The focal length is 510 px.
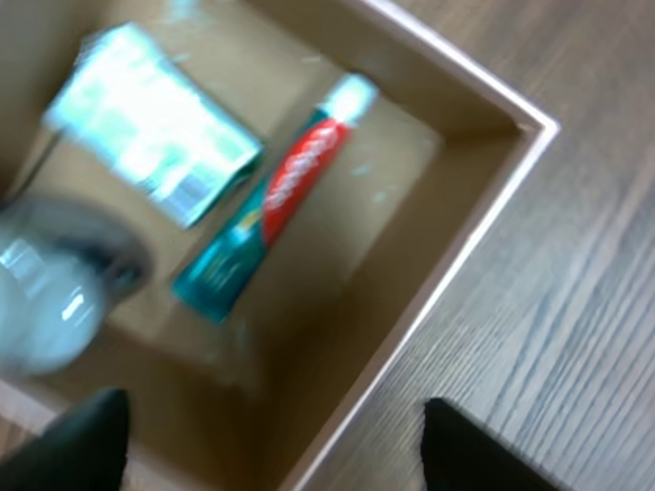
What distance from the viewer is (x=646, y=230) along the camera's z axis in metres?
0.297

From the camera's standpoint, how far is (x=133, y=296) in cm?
26.2

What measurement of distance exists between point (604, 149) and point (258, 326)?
0.208 m

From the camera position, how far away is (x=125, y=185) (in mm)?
259

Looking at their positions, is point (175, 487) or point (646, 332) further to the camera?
point (646, 332)

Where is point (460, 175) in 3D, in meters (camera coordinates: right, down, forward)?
(0.054, -0.029, 0.216)

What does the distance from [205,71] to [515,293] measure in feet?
0.678

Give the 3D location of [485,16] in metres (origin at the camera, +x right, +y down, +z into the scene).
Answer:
(0.079, -0.117, 0.265)

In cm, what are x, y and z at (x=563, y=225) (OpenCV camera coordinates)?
(12.7, -1.1, 29.1)

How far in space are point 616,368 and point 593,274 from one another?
5.9cm

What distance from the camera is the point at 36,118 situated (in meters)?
0.235

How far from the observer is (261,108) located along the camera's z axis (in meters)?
0.261

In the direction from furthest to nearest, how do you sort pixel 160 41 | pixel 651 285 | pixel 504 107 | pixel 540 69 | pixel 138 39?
pixel 651 285, pixel 540 69, pixel 160 41, pixel 138 39, pixel 504 107

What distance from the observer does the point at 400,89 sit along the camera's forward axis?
0.764 ft

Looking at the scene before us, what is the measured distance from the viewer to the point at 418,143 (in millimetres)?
270

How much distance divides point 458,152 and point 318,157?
65 millimetres

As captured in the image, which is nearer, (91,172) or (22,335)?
(22,335)

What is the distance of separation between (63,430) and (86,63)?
200 millimetres

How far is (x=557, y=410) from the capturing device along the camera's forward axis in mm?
312

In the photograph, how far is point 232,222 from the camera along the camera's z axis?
0.832 feet

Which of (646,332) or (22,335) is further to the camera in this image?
(646,332)

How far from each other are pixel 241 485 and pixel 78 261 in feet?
0.371

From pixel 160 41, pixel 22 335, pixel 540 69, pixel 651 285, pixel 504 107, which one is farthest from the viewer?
pixel 651 285
